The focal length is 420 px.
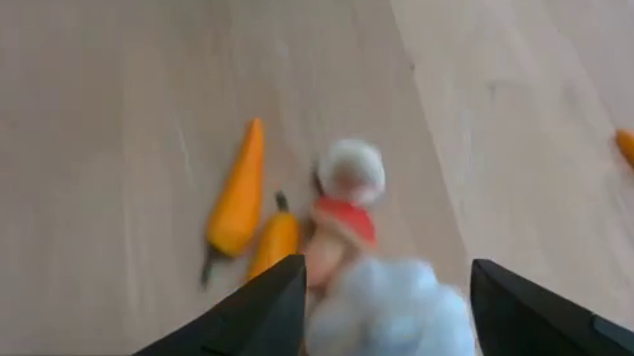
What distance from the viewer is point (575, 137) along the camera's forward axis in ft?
0.793

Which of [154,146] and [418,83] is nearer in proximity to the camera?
[154,146]

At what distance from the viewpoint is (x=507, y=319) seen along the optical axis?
0.080 metres

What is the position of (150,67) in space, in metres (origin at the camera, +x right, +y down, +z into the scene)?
(-0.070, -0.046, 0.187)

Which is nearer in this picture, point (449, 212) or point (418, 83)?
point (449, 212)

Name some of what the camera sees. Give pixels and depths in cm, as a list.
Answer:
- white garlic [392, 334]: 10.8 cm

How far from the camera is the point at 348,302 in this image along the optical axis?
13.1cm

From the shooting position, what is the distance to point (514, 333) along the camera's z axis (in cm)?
7.7

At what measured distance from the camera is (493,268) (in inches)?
3.67

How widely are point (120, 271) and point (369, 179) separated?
97mm

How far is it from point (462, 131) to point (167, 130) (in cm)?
14.4

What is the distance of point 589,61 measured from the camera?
281 millimetres

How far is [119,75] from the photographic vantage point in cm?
18.2

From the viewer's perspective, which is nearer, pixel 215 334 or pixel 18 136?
pixel 215 334

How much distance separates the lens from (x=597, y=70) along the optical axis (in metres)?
0.278

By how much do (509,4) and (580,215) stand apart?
0.155 meters

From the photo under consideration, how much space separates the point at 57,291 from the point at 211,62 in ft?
0.364

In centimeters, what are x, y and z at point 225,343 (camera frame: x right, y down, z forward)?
(-1.3, 2.4, 6.2)
